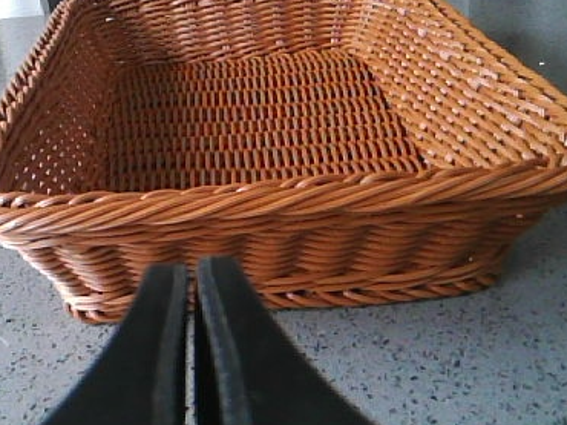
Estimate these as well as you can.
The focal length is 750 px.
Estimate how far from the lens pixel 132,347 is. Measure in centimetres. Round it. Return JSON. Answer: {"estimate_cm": 9}
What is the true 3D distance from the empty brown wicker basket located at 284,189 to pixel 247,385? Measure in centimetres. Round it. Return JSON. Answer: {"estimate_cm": 18}
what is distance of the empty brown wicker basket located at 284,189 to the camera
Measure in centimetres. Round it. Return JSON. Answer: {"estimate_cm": 26}
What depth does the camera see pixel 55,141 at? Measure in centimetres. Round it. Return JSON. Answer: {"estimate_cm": 37}
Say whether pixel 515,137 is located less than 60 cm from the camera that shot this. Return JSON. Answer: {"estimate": true}
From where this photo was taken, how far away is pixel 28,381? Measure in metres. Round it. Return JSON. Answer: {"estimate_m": 0.28}
